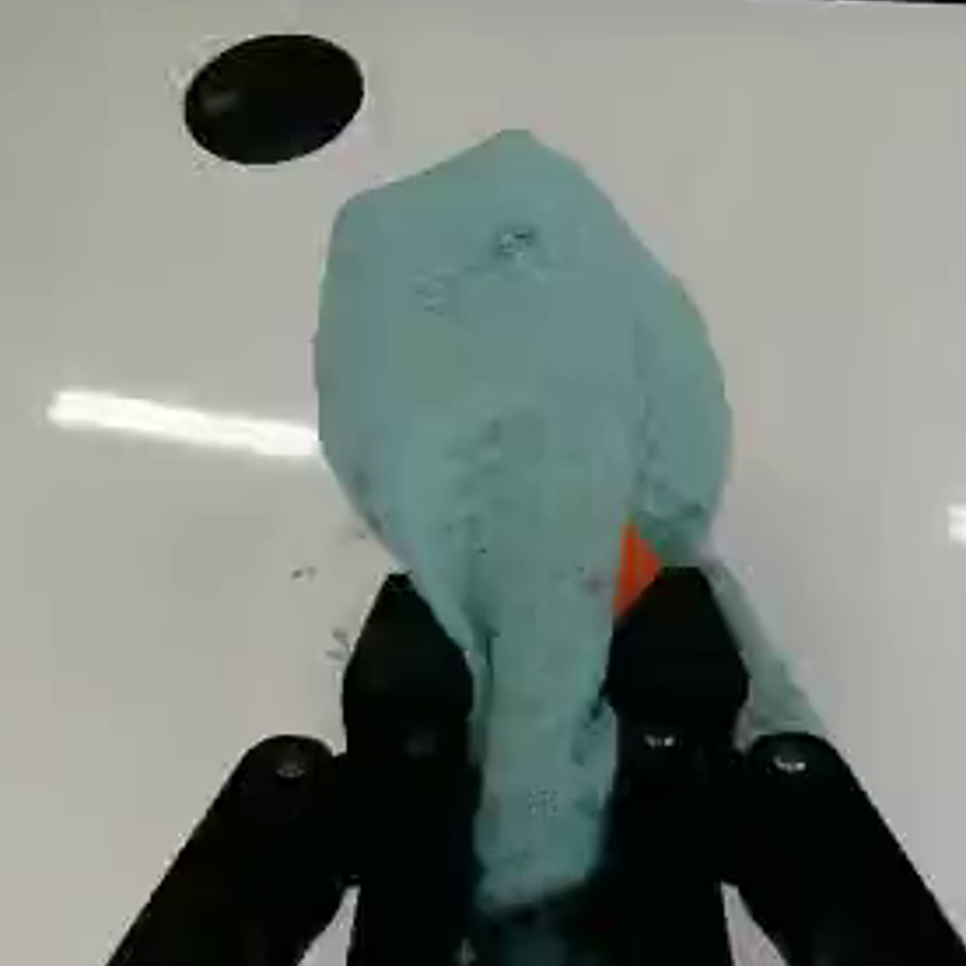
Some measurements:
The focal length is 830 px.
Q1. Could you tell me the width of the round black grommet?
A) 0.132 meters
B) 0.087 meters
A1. B) 0.087 meters

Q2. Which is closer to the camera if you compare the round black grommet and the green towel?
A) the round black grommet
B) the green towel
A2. B) the green towel

